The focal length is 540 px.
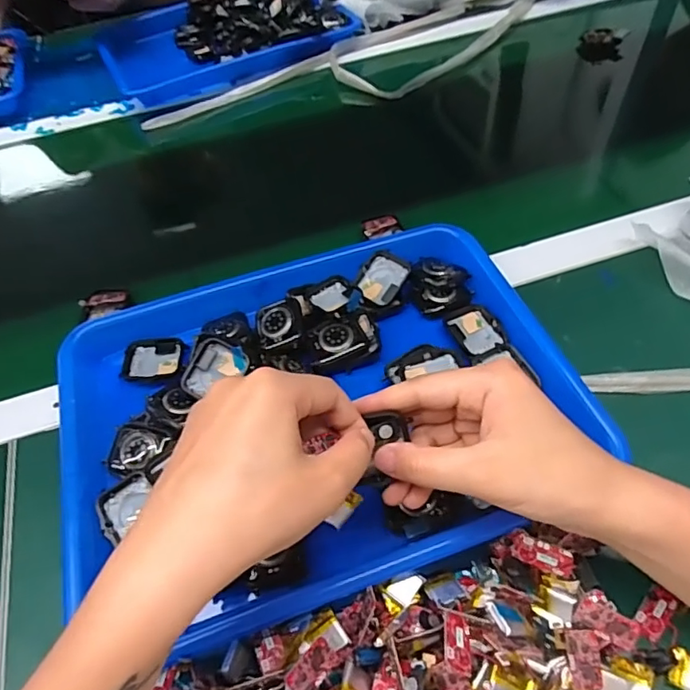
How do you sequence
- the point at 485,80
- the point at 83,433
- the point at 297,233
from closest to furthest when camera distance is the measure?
the point at 83,433 → the point at 485,80 → the point at 297,233

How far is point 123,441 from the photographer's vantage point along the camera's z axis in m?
0.346

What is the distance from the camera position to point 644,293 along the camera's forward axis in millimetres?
430

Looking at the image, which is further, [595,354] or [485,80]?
[485,80]

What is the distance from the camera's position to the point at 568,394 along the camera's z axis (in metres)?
0.345

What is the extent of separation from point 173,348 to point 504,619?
28.5 cm

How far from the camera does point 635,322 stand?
0.423m

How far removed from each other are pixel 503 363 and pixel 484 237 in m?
1.962

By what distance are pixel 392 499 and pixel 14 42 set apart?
896mm

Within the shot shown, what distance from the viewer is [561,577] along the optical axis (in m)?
0.281

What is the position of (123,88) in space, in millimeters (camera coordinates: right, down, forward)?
(-273, -318, 664)

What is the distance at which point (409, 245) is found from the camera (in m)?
0.439

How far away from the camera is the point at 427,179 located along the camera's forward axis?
2.163 metres

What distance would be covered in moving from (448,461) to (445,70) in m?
0.571

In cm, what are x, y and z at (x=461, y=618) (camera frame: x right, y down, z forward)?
(5.8, 13.7, 26.9)

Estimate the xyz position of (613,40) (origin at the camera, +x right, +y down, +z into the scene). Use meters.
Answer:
(0.331, -0.377, 0.664)

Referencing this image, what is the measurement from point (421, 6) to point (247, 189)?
3.865 ft

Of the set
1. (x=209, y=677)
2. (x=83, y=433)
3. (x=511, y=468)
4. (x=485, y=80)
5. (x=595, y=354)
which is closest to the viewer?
(x=511, y=468)

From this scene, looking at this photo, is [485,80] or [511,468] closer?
[511,468]

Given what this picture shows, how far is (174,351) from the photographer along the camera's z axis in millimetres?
406

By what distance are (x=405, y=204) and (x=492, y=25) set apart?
1517mm

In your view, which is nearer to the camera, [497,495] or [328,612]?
[497,495]

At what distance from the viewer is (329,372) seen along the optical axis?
378 millimetres
